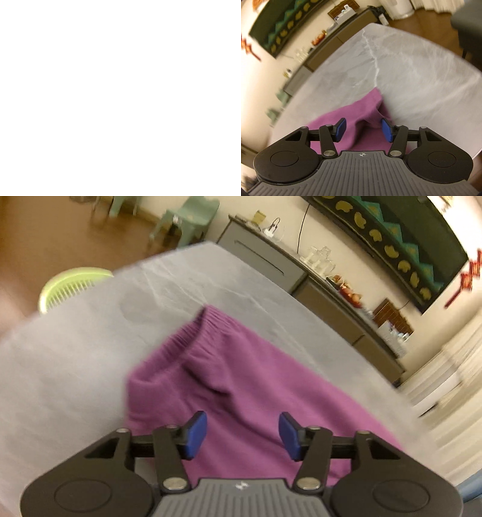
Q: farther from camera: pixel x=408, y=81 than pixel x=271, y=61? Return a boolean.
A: False
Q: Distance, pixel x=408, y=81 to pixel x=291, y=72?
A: 72.5 in
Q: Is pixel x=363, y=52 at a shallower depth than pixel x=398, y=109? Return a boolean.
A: False
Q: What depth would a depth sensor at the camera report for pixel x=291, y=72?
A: 59.7 in
